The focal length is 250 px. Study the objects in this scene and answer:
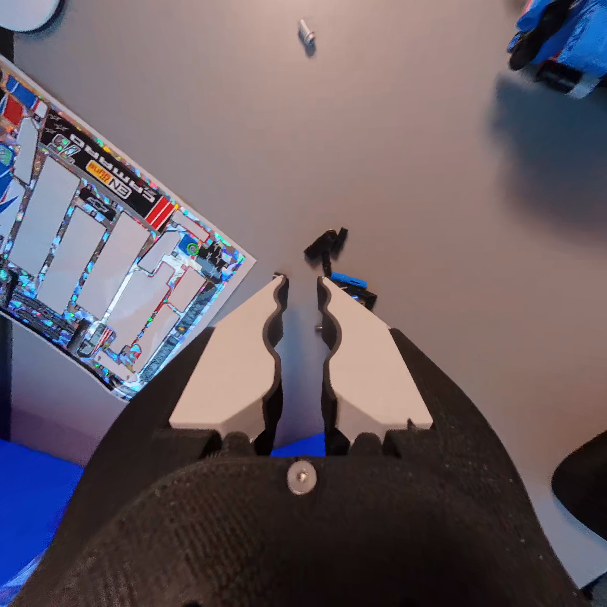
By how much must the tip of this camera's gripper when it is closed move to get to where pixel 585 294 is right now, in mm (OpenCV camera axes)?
(179, 9, 9)

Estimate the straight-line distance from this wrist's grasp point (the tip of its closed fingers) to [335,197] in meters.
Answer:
0.053

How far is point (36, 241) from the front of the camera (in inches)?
6.87

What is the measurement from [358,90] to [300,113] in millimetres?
32

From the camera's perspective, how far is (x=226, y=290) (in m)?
0.178

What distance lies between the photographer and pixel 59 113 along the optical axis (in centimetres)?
14.7

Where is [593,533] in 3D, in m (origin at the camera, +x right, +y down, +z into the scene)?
(0.260, 0.207, 0.229)

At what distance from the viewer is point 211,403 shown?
0.068 metres

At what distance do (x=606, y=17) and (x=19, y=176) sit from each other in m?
0.291

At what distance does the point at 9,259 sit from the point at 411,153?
27.6cm

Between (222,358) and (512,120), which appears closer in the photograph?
(222,358)

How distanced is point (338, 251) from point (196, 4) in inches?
5.65

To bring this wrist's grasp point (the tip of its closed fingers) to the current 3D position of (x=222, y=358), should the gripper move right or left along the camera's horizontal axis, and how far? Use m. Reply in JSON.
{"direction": "left", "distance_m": 0.026}

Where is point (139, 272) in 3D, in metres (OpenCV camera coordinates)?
(-0.114, -0.022, 0.177)

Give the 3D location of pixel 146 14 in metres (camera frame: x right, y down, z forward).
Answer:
(-0.080, -0.147, 0.130)

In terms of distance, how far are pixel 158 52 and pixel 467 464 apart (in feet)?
0.714

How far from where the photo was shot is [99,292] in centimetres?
18.4

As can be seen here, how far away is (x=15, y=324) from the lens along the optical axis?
198 millimetres

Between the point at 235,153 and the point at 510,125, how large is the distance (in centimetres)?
15.0

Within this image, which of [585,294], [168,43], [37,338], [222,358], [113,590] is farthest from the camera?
[37,338]

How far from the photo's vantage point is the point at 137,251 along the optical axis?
0.564 ft

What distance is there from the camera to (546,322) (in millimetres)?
169

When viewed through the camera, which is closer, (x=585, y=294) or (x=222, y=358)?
(x=222, y=358)

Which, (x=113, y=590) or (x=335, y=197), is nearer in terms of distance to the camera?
(x=113, y=590)

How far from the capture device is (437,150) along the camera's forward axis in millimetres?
141

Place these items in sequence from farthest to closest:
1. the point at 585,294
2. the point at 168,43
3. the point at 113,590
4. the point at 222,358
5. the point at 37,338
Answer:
the point at 37,338, the point at 585,294, the point at 168,43, the point at 222,358, the point at 113,590

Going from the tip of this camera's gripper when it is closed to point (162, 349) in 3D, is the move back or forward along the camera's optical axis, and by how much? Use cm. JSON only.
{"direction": "forward", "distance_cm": 4.3}
